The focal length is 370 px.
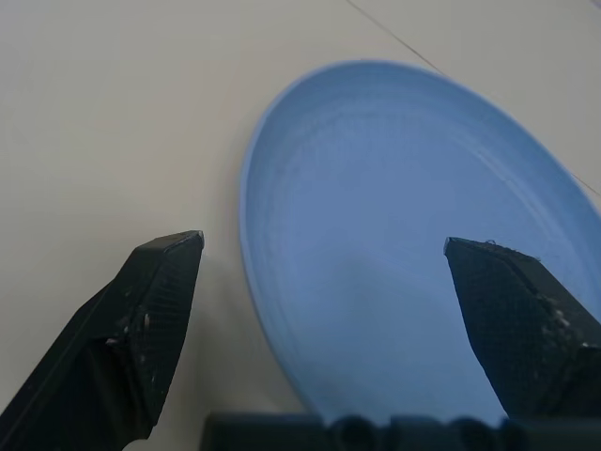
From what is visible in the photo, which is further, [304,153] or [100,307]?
[304,153]

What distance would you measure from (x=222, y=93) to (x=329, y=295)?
101 mm

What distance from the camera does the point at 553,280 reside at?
73 millimetres

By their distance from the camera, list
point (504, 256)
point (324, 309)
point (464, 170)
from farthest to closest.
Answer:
point (464, 170) → point (324, 309) → point (504, 256)

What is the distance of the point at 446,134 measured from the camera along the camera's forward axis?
0.203 metres

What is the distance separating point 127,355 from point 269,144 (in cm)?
10.1

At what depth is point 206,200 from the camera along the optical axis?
0.434 feet

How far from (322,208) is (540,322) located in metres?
0.095

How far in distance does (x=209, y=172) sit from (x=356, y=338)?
8.1cm

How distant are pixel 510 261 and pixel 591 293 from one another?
16.1 centimetres

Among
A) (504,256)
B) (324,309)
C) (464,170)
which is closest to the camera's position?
(504,256)

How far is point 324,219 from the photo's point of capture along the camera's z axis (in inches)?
5.87

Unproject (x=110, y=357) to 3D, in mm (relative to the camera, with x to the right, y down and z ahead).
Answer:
(-31, 22, 61)

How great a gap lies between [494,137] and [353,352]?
0.157 metres

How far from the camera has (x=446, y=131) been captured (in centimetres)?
20.4

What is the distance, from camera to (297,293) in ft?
0.422

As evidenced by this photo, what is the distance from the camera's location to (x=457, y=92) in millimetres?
202

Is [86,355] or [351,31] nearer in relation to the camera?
[86,355]

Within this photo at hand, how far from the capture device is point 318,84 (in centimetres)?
16.5

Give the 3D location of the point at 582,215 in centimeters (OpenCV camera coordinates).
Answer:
(15.9, -0.6, 20.5)

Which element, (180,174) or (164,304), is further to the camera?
(180,174)

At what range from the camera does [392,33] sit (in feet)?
0.838

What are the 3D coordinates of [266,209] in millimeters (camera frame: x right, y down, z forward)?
(-12, -7, 137)
